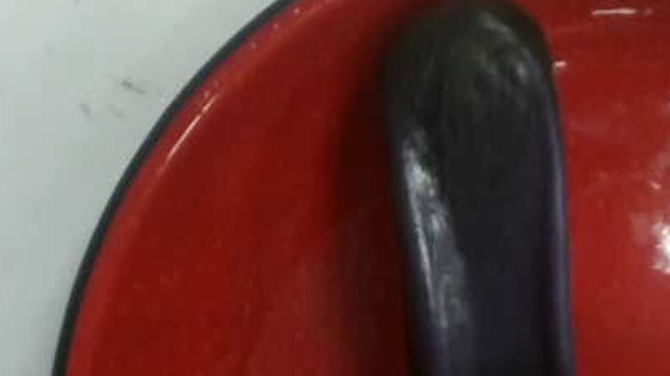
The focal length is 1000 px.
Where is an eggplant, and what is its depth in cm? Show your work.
Position in the image: (484, 317)
Edge pixels: (411, 327), (569, 308)
Size in pixels = √((569 − 411)² + (327 − 308)²) = 159 px
True size ≈ 3.2 cm
Distance = focal length × true size ÷ size in pixels = 1000 × 3.2 ÷ 159 = 20.1 cm
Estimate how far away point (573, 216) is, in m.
0.240
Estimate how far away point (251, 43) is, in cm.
22.4
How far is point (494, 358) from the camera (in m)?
0.205
